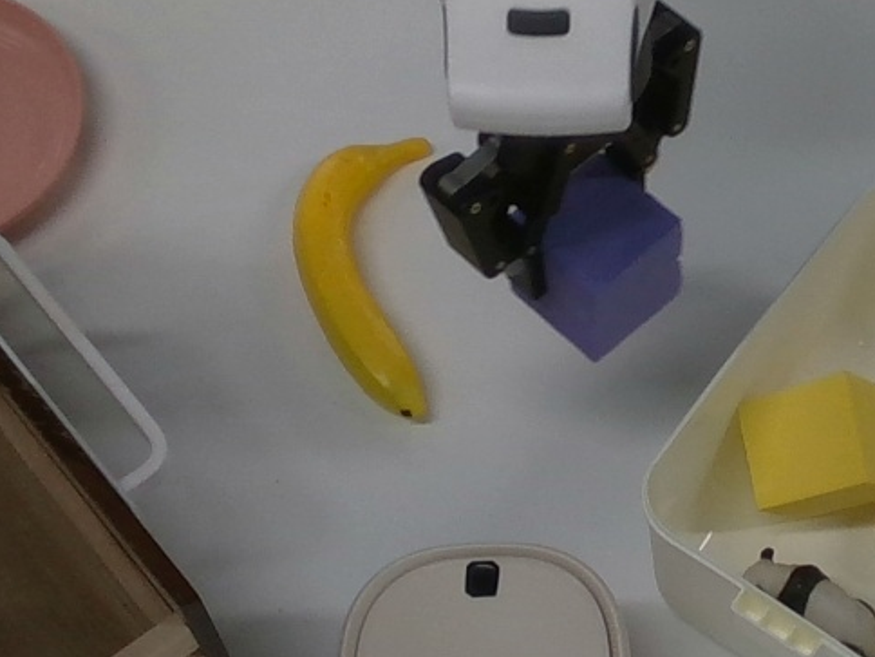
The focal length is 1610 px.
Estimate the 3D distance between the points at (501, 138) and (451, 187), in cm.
2.9
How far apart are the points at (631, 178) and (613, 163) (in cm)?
1.1
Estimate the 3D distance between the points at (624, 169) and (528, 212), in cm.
7.3
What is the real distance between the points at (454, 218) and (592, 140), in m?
0.072
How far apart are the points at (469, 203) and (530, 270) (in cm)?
7.9
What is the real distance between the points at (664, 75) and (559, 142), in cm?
7.5
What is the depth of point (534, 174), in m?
0.671
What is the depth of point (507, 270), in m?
0.724
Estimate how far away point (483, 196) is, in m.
0.659
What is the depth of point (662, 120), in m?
0.725
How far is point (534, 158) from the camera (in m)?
0.662
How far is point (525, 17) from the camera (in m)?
0.546
